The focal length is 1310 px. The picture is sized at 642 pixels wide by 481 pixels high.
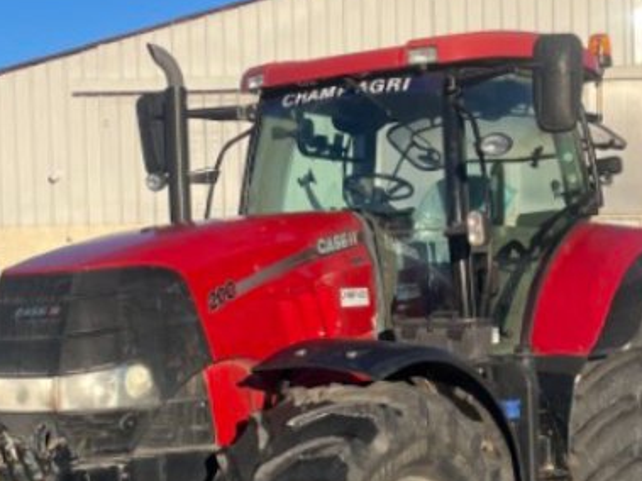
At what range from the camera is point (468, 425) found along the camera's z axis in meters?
4.66

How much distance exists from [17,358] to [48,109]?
1222cm

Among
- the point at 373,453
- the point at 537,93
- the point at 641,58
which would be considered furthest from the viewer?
the point at 641,58

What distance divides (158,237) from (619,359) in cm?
221

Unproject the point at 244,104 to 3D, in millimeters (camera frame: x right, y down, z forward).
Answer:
(-363, -648, 6261)

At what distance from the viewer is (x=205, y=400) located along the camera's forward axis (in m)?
4.60

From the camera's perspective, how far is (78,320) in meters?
4.59

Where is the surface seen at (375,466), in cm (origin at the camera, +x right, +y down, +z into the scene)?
(17, 73, 417)

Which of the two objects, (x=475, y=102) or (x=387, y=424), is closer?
(x=387, y=424)

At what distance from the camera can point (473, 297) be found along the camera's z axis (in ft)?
18.4

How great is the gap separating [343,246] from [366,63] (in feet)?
3.28

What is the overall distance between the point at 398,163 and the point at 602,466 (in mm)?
1602

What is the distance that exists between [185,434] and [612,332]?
218 cm

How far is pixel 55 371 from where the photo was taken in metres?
4.55

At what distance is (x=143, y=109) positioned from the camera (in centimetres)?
611

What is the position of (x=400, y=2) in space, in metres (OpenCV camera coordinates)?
(0.97, -2.89, 15.98)

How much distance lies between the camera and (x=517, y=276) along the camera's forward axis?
5.87 m

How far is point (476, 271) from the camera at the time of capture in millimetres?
5625

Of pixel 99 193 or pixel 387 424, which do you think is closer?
pixel 387 424

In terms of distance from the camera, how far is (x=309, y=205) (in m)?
5.97

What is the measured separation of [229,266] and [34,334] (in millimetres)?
744

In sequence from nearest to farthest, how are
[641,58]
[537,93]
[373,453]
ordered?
[373,453], [537,93], [641,58]

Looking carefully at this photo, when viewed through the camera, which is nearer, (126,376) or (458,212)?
(126,376)
